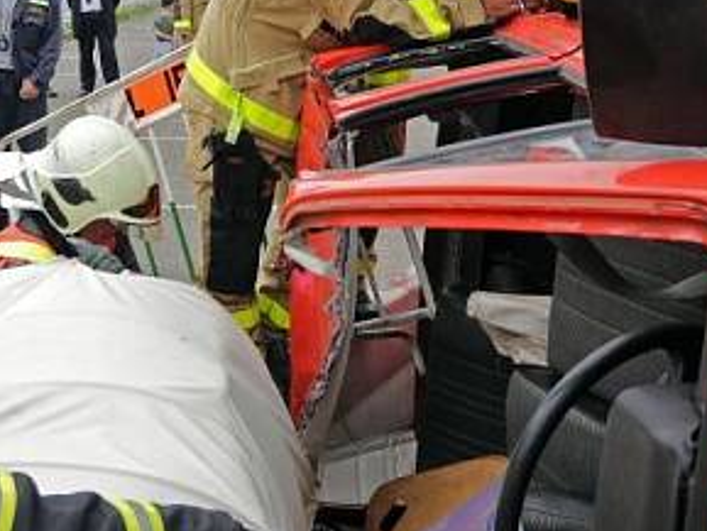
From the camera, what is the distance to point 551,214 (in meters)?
1.27

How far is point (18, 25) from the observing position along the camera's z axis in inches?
314

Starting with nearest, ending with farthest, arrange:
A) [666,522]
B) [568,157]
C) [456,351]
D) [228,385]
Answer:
[666,522]
[568,157]
[228,385]
[456,351]

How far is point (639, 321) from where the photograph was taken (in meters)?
1.53

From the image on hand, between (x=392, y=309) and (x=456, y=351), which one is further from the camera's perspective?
(x=392, y=309)

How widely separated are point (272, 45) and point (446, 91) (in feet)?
5.18

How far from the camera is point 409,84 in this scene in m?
2.52

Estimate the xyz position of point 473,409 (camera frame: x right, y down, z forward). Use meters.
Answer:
(0.28, 0.34, 2.80)

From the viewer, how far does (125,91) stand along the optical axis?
16.0 feet

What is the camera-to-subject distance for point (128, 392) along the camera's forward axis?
7.02 feet

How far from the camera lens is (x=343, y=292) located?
106 inches

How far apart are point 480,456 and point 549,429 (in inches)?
58.7

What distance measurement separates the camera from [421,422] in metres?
2.95

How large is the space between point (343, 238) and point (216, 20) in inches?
63.8

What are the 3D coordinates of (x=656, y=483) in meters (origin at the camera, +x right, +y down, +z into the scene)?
(0.27, 0.20, 1.09)

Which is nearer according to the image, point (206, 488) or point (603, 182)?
point (603, 182)

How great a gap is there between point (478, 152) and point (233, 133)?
93.9 inches

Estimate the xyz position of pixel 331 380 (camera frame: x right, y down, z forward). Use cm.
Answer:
(-6, 28, 282)

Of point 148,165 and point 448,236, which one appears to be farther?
point 148,165

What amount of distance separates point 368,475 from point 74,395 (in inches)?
47.5

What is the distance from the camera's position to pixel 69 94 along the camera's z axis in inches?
533

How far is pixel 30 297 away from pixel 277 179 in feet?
5.11

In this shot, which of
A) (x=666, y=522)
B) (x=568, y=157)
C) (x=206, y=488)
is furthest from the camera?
(x=206, y=488)
